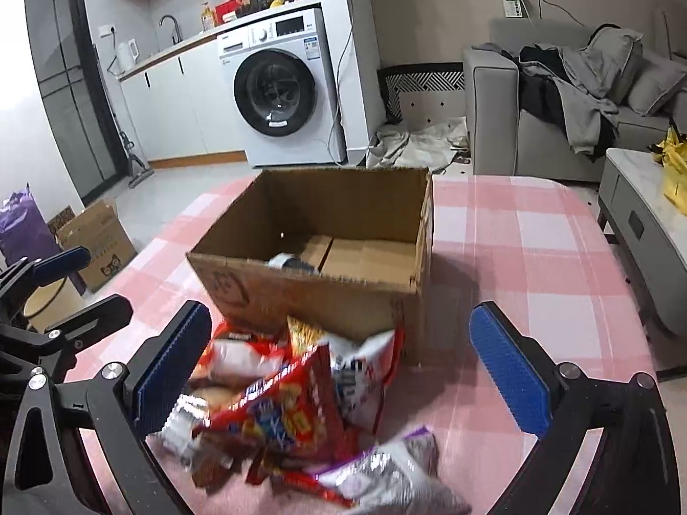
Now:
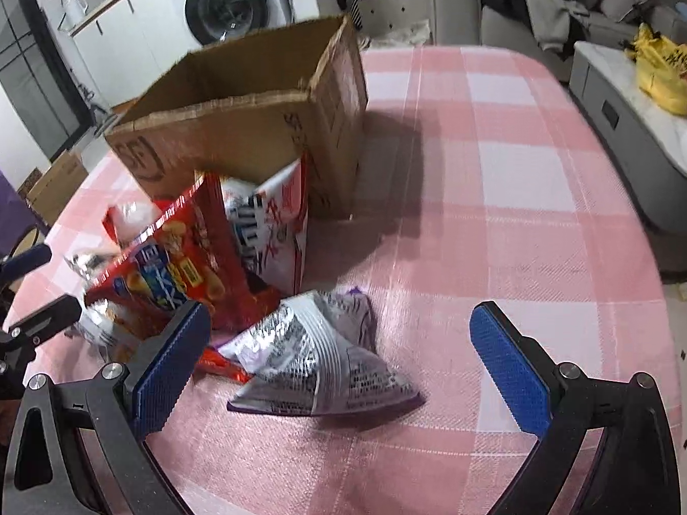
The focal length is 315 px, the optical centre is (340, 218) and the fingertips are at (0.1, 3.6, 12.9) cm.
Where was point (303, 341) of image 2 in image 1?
[396, 478]
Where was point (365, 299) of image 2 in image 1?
[432, 438]
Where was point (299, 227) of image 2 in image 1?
[385, 381]
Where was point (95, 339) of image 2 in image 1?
[179, 451]
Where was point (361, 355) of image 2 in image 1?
[437, 485]
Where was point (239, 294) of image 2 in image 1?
[337, 437]
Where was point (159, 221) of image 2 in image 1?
[274, 378]
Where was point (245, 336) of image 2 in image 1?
[346, 472]
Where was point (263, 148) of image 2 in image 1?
[361, 314]
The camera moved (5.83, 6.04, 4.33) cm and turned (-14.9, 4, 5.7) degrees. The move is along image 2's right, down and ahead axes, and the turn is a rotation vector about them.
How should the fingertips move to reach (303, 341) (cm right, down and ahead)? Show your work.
In image 1: (396, 478)
Lens distortion: too large to triangulate
Estimated depth ≈ 13.5 cm
Right of the camera ≈ -1.7 cm
Down from the camera ≈ 5.6 cm
Offset = (right, down, depth) - fingertips = (-1.7, 5.6, 13.5) - (0.1, 3.6, 12.9) = (-1.8, 2.0, 0.6) cm
Is that point where the fingertips would close? no
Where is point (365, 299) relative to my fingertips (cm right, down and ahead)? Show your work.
In image 1: (432, 438)
Lens distortion: too large to triangulate
Estimated depth ≈ 19.0 cm
Right of the camera = (x - centre x) · depth / focal length = (365 - 340) · 19.0 / 315 = 1.5 cm
Down from the camera = (y - centre y) · depth / focal length = (299 - 218) · 19.0 / 315 = 4.9 cm
Offset = (right, down, depth) - fingertips = (1.5, 4.9, 19.0) - (0.1, 3.6, 12.9) = (1.4, 1.3, 6.1) cm
Is that point where the fingertips would close? no
